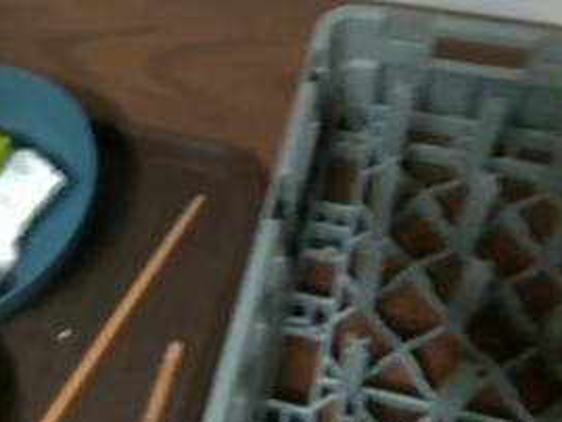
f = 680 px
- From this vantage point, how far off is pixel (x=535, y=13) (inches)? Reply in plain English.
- Estimated at 21.4 in.
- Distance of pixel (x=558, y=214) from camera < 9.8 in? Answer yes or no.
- no
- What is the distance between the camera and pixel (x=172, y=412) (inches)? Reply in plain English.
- Approximately 15.7 in.
